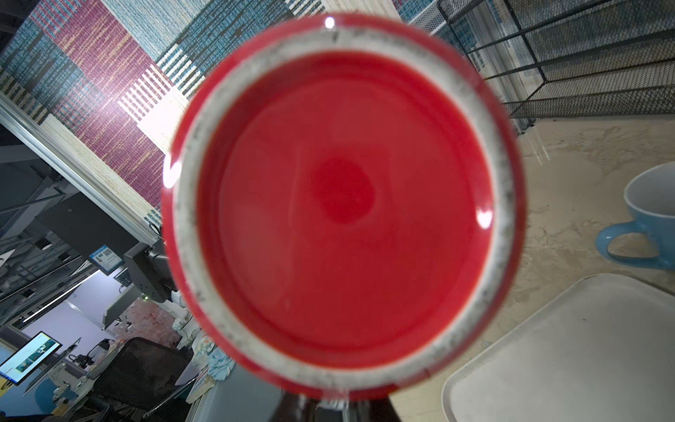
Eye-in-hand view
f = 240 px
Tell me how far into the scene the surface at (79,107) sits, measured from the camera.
Somewhere near 583 millimetres.
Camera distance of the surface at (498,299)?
61 millimetres or so.
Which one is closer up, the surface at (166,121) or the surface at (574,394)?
The surface at (574,394) is nearer.
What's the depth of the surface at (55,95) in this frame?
571 millimetres from the camera.
